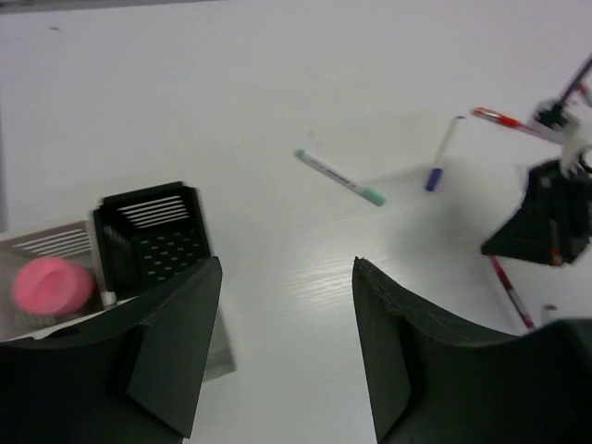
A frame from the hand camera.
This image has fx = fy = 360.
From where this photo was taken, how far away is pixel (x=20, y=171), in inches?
roughly 15.4 in
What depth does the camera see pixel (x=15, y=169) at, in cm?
roughly 39.0 cm
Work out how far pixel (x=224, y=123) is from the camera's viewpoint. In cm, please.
roughly 44.4 cm
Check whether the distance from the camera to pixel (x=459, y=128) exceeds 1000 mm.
no
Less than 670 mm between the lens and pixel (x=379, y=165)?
yes
